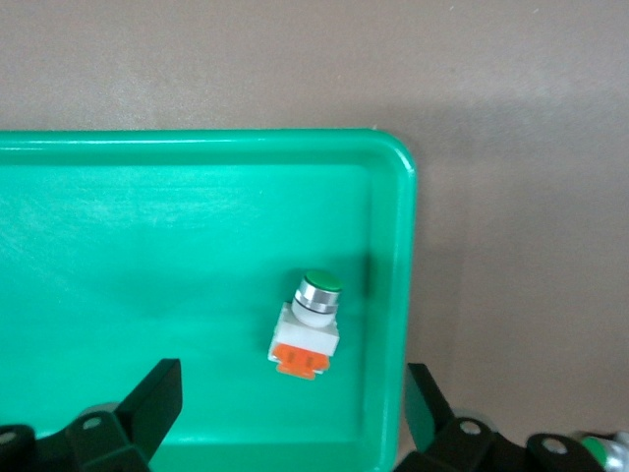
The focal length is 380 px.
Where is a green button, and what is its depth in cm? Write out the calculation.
Location: (319, 279)
Edge pixels: (305, 275), (341, 285)
Span in the image = √((341 − 305)² + (285 − 275)²) = 37 px
Physical span ≈ 2.3 cm
Depth = focal length × physical span ÷ span in the image = 380 × 2.3 ÷ 37 = 23.6 cm
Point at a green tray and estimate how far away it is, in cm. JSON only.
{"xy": [153, 245], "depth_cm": 24.6}
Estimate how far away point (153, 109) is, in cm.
22.3
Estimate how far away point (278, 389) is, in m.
0.280
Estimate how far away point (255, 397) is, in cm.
28.2
